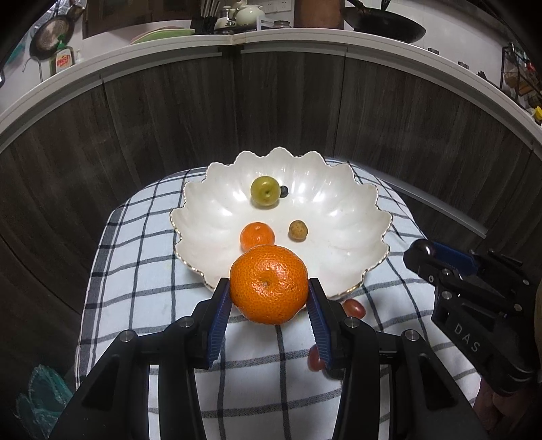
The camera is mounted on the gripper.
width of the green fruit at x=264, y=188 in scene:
4.7 cm
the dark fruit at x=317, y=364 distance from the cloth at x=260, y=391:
6.3 cm
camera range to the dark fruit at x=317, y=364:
17.1 cm
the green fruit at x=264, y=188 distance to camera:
31.4 cm
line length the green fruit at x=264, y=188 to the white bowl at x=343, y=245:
14.5 cm
